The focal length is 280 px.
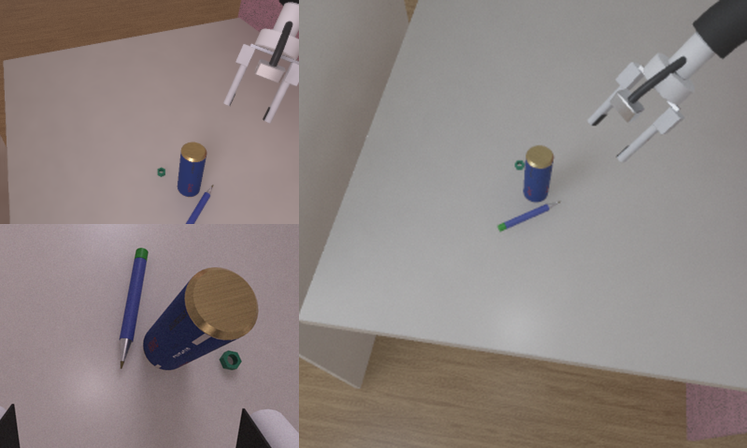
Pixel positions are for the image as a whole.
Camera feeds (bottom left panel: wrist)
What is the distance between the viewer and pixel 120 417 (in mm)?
281

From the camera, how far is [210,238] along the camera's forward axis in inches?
14.66

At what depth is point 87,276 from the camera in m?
0.315

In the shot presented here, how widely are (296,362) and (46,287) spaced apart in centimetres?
30.7

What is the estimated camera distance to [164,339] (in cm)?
23.6

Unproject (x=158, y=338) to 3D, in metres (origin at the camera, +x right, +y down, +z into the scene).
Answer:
(0.008, 0.002, 0.249)

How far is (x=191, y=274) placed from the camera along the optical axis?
0.349 m

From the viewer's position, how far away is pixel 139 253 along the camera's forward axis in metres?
0.323

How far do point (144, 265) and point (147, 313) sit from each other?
5.6cm

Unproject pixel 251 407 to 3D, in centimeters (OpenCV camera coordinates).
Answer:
(11.3, 7.9, 32.0)

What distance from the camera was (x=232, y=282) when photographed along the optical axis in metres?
0.195

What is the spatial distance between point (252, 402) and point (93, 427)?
177 mm

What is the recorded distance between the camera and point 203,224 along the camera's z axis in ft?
1.233

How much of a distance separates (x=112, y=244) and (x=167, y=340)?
16.5cm

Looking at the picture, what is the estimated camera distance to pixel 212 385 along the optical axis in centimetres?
31.5

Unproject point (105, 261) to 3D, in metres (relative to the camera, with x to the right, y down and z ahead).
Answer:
(-0.052, -0.088, 0.326)
